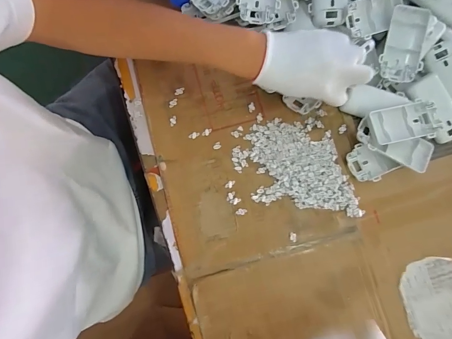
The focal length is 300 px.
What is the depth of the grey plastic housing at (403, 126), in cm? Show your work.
Opposite edges: (369, 133), (438, 120)
Actual size ≈ 9.3 cm
Size in pixels = √((438 − 369)² + (133 − 120)²) = 70 px
Distance = focal length × actual size / size in pixels = 300 × 9.3 / 70 = 39.9 cm
